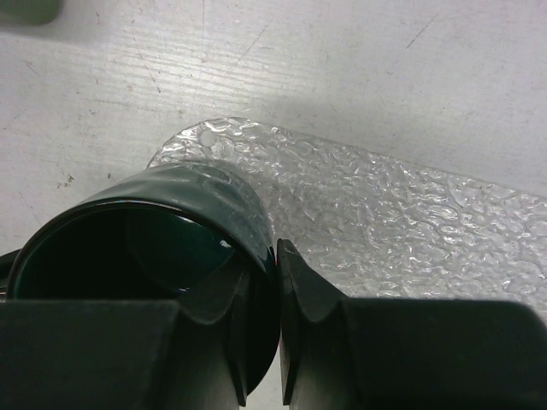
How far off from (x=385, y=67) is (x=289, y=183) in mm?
83

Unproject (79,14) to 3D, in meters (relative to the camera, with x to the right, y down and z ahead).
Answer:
(-0.101, -0.100, 0.174)

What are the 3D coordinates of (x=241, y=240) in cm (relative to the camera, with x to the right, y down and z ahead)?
(-1.0, 1.2, 10.8)

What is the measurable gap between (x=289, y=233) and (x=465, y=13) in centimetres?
15.3

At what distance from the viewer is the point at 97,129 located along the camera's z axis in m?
0.190

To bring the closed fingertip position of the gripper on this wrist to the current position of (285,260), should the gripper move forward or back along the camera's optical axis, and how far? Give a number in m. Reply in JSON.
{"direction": "back", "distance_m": 0.036}

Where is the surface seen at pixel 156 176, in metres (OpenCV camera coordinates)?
(-0.045, -0.011, 0.132)

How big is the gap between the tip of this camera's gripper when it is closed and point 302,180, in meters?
0.062

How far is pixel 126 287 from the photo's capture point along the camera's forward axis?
0.162 m

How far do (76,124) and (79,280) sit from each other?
0.325 ft

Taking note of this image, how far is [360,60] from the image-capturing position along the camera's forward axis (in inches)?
7.13

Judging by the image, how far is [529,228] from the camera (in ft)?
0.676

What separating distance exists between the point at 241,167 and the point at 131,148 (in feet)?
0.211

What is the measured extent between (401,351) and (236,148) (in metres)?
0.171

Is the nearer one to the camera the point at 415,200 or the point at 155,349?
the point at 155,349

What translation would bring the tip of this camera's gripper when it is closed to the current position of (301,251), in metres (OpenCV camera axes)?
(0.021, 0.011, 0.060)

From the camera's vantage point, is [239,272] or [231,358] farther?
[239,272]

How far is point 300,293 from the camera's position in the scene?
0.277ft

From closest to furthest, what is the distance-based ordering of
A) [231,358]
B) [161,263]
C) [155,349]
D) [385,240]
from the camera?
[155,349] → [231,358] → [161,263] → [385,240]

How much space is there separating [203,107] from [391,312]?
0.174 m

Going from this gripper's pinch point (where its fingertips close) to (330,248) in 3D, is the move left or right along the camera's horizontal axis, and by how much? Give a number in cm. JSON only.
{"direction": "right", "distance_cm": 3.9}

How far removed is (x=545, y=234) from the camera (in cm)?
20.7

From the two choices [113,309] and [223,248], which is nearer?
[113,309]

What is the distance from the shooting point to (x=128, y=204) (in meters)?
0.102

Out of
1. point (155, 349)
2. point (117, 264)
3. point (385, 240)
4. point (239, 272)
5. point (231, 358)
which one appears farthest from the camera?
point (385, 240)

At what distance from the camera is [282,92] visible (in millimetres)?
185

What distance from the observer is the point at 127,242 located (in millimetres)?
173
